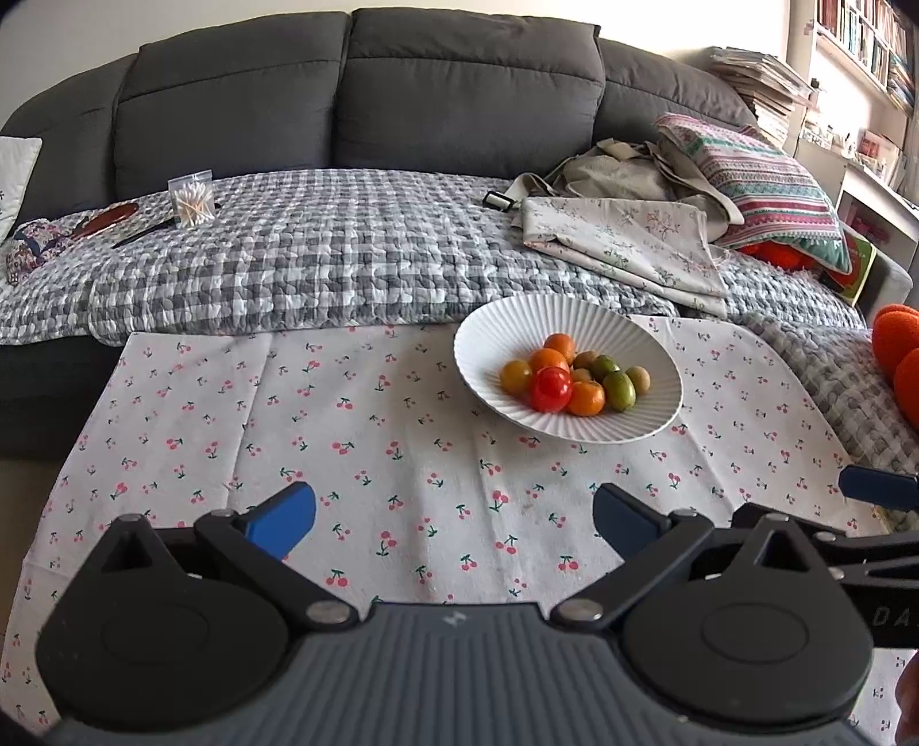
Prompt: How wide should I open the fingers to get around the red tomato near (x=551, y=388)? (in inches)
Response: 1.3 in

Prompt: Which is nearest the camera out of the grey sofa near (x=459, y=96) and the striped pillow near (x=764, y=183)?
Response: the striped pillow

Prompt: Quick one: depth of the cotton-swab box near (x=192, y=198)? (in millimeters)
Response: 503 mm

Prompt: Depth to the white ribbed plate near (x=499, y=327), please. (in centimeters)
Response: 42.7 cm

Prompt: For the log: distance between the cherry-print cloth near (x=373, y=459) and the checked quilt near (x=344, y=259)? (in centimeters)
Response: 24.4 cm

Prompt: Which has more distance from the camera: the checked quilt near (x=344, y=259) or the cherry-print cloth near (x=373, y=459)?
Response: the checked quilt

